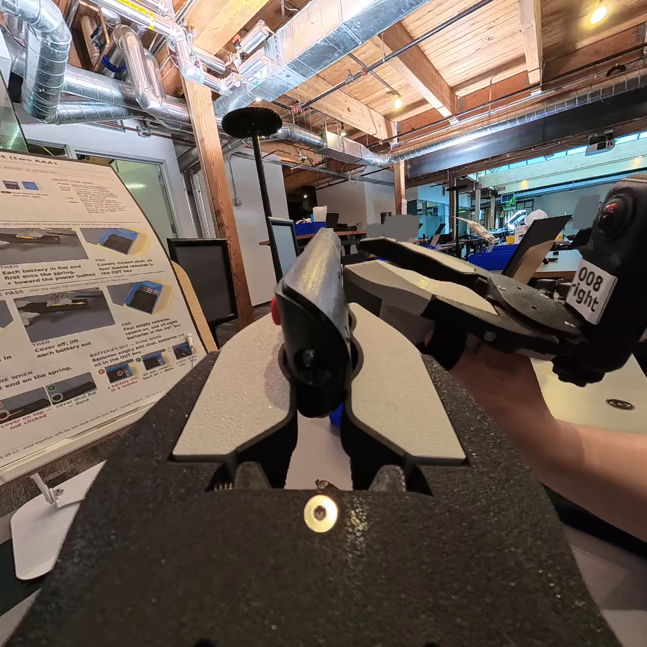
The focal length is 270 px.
1. Given the black remote seen at (x=311, y=297) and the printed instruction board seen at (x=70, y=297), return the one farther from the camera. Answer in a sentence.
Of the black remote seen at (x=311, y=297) and the printed instruction board seen at (x=70, y=297), the more distant from the viewpoint is the printed instruction board.
2. depth of the white table seen at (x=577, y=402)
Answer in a sentence.
The white table seen at (x=577, y=402) has a depth from the camera of 19.7 in.
3. Work out how far the printed instruction board seen at (x=70, y=297) is from the white stand seen at (x=42, y=518). Answer in a sentence.
The real-world distance between the printed instruction board seen at (x=70, y=297) and the white stand seen at (x=42, y=518) is approximately 12.2 in.
4. Between the black remote seen at (x=311, y=297) and the white table seen at (x=577, y=402), what's the distance? Answer in a sentence.
The direct distance between the black remote seen at (x=311, y=297) and the white table seen at (x=577, y=402) works out to 25.8 in.
